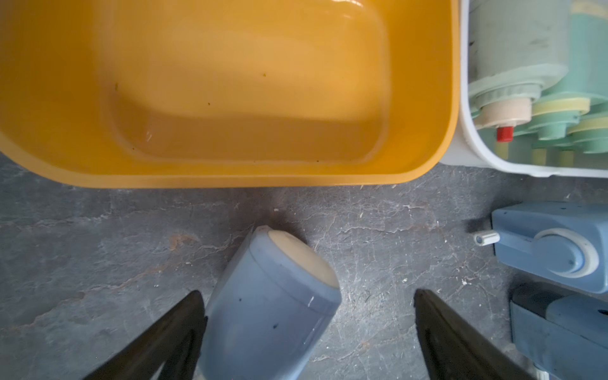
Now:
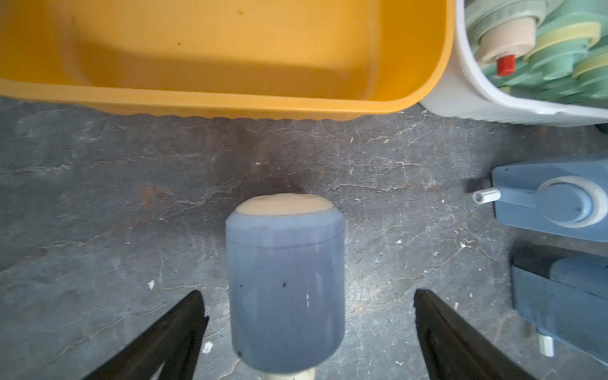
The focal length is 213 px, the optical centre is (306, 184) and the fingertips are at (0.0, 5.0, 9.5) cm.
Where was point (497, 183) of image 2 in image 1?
[496, 225]
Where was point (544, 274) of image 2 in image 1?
[541, 314]
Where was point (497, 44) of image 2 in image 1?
[496, 117]
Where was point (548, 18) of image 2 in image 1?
[543, 93]
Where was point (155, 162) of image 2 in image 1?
[184, 211]
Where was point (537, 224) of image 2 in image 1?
[534, 269]
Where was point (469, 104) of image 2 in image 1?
[471, 160]
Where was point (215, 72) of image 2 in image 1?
[240, 128]
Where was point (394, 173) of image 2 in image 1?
[401, 215]
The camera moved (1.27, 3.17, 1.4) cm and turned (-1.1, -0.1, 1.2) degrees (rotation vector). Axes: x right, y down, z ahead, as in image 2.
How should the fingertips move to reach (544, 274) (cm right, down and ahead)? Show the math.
Same point in image 1: (541, 314)
Lens distortion: small, but non-square pixels can throw off triangulation
Estimated depth ≈ 19.2 cm
Right of the camera ≈ 21.6 cm
Down from the camera ≈ 7.7 cm
Offset = (right, down, depth) - fingertips = (21.6, 7.7, 19.2) - (0.0, 5.0, 9.5) = (21.6, 2.7, 9.7) cm
Between the fingers? no
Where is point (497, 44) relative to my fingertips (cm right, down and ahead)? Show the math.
Same point in image 1: (496, 117)
Lens distortion: small
Without the rotation = (496, 117) rotated by (1.1, 0.1, -1.2) degrees = (496, 108)
Shift in y = 108 - 44 = 64 px
Pixels from centre = 108 - 184 = -76 px
Depth = (focal length × move down - pixels from centre × move ahead) / shift = (213 × 3.17 - (-76) × 1.4) / 64 = (675.21 - (-106.4)) / 64 = 781.61 / 64 = 12.2 cm
Right of the camera ≈ 11.0 cm
Down from the camera ≈ -7.5 cm
Offset = (right, down, depth) - fingertips = (11.0, -7.5, 12.2) - (0.0, 5.0, 9.5) = (11.0, -12.5, 2.7) cm
Between the fingers? no
